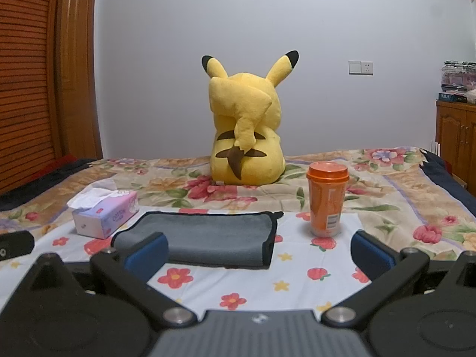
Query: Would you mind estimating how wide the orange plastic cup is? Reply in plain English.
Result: Best guess: 0.06 m.
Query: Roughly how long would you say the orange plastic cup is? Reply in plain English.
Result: around 0.14 m
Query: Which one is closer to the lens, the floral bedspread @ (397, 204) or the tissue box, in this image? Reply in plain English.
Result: Going with the tissue box.
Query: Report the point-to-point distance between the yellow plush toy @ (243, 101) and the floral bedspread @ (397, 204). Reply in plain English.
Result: Somewhere around 0.51 m.
